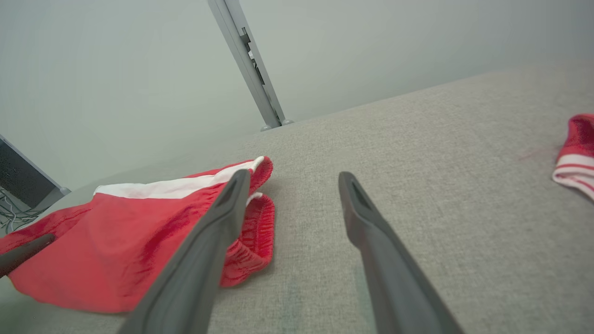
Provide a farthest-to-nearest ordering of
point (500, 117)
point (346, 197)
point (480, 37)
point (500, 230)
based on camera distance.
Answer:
point (480, 37)
point (500, 117)
point (500, 230)
point (346, 197)

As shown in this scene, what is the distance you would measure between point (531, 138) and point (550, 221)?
9.0 centimetres

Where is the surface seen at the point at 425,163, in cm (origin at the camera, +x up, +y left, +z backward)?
(0.1, -11.5, -20.3)

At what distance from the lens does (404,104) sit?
30.8 cm

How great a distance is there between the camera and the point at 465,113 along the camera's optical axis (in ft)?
0.798

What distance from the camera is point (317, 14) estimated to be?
514 millimetres

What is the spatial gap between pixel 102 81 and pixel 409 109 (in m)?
0.797

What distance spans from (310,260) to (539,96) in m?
0.291

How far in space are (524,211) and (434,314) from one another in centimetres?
15.0

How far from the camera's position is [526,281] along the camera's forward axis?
0.117 m

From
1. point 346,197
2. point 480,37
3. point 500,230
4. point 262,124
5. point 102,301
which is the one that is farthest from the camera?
point 262,124

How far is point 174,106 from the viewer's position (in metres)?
0.673

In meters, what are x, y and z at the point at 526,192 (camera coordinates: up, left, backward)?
(-0.019, -0.161, -0.153)

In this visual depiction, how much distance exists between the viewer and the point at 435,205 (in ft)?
0.553

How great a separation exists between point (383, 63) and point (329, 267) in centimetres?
54.9

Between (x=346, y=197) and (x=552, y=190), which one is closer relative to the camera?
(x=346, y=197)

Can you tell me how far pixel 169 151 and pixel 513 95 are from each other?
85.8cm

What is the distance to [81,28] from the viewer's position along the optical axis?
1.820 ft

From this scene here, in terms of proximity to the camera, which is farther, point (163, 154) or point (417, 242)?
point (163, 154)

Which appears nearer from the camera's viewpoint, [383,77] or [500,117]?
[500,117]

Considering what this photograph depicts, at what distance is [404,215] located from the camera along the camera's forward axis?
0.559ft

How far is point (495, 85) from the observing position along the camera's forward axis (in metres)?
0.276

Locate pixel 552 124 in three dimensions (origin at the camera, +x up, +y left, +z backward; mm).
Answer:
(37, -229, -193)
